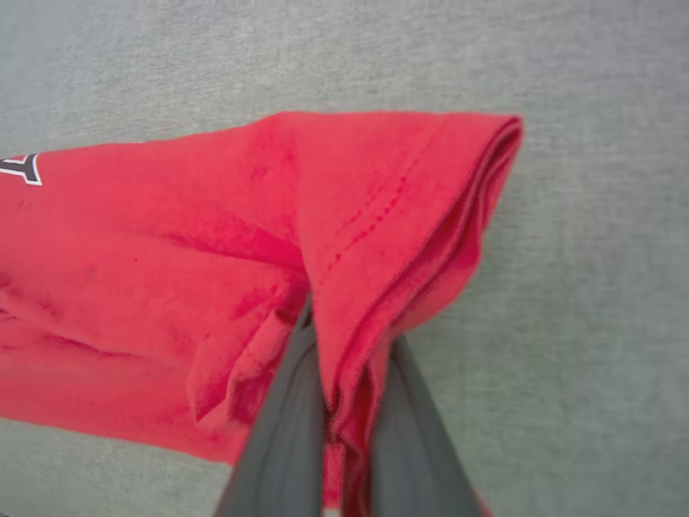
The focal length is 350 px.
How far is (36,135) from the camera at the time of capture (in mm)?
205

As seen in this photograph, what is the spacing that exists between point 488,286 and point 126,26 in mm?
242

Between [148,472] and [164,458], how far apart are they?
0.01m

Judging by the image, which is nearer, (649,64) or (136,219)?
(649,64)

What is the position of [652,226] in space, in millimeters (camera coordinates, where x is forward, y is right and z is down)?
(113, 101, -10)

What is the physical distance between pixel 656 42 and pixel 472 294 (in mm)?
113

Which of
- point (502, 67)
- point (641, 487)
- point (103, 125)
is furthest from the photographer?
point (103, 125)

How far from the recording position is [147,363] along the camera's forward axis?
16.5 centimetres

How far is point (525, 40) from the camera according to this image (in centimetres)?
13.3

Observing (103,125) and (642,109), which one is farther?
(103,125)

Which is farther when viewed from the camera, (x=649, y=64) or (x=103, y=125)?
(x=103, y=125)

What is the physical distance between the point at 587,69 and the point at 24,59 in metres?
0.34

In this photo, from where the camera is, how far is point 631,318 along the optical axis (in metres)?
0.11

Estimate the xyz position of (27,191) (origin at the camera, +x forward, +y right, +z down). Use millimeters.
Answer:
(189, -178, -38)

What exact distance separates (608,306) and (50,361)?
254 millimetres

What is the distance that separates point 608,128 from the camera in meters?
0.12

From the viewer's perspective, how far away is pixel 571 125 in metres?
0.12

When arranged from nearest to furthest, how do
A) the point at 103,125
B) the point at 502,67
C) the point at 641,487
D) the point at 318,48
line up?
the point at 641,487, the point at 502,67, the point at 318,48, the point at 103,125

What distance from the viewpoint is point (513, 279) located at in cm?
12.2

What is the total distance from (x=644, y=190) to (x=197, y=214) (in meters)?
0.17

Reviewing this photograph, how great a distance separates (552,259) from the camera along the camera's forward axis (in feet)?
0.39

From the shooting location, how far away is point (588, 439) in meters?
0.11

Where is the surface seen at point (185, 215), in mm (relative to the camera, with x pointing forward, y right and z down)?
(161, -73, -20)
